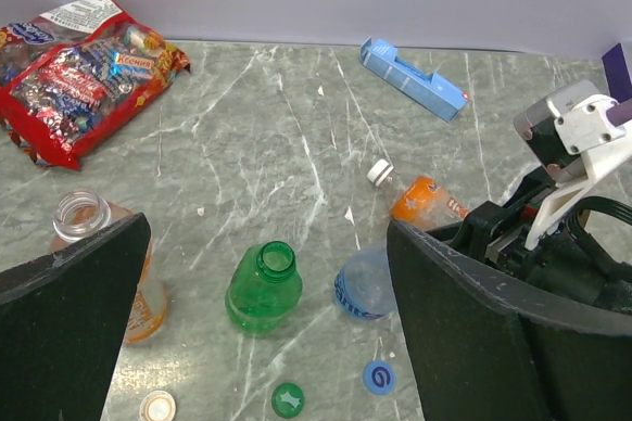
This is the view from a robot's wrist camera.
If the camera were centred on the green bottle near (264, 292) and should pan to centre the white cap near (158, 409), which pan direction would be an error, left or right? Right.
To put the candy bag near (63, 76) at the image centre by sliding the object itself, should it move left or right? Right.
To grab the white cap near (158, 409), should the gripper head left or right in the camera's view? Left.
Viewing this photo on a small screen that starts at the top and scrolls down, which of the white cap near (158, 409) or the green bottle near (264, 292) comes into view last? The white cap.
Should the camera swing left or right to carry the candy bag near (63, 76) away from the centre of the view? Right.
